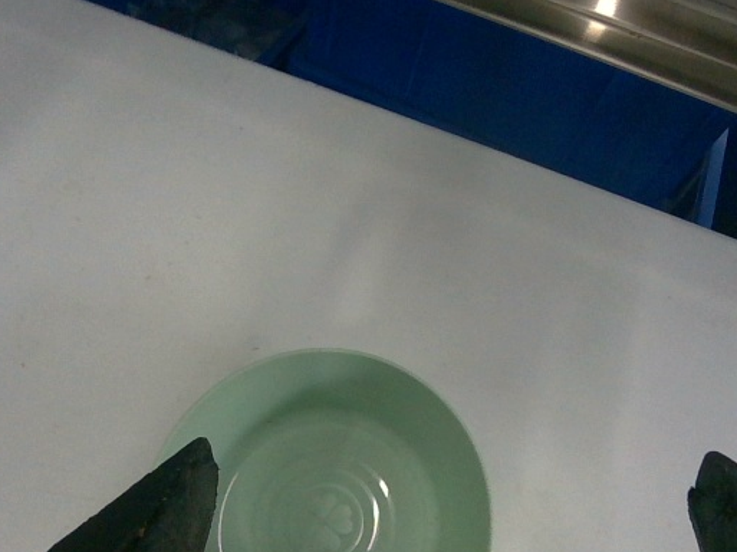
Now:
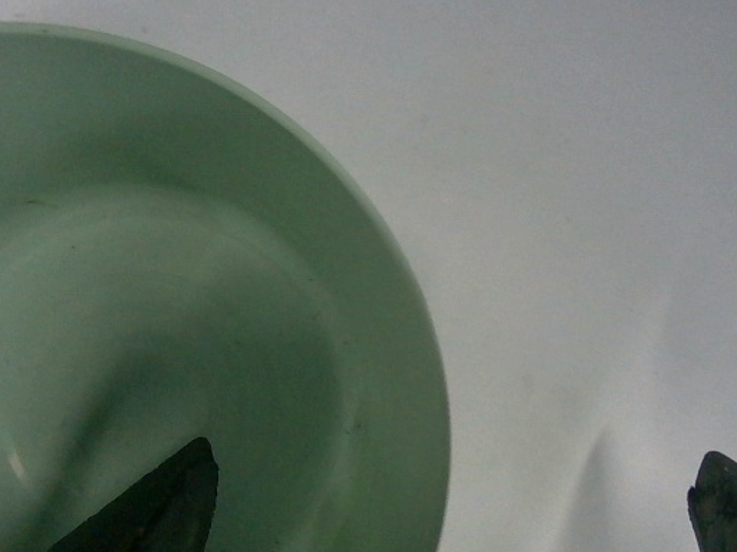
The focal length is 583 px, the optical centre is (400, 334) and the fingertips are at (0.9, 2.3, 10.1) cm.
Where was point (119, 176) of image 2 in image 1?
[315, 404]
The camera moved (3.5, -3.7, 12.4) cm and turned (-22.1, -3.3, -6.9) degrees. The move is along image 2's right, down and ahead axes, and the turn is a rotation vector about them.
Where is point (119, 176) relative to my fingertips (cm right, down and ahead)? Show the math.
Match in image 1: (315, 404)
Lens distortion: small
With the camera's turn undone = (315, 404) rotated by (22.1, 3.3, 6.9) degrees = (353, 167)
Shift in x = 353 - 119 = 234 px
Pixels from centre = 353 - 400 = -47 px
Depth = (focal length · move right - pixels from centre · move ahead) / shift = (583 · 3.5 - (-47) · 12.4) / 234 = (2040.5 - (-582.8)) / 234 = 2623.3 / 234 = 11.2 cm
Right of the camera = (x - centre x) · depth / focal length = (119 - 400) · 11.2 / 583 = -5.4 cm
Down from the camera = (y - centre y) · depth / focal length = (176 - 334) · 11.2 / 583 = -3.0 cm
From the fingertips = (right, down, depth) - fingertips = (-5.4, -3.0, 11.2) - (0.9, 2.3, 10.1) = (-6.3, -5.3, 1.1) cm
Between the fingers? no
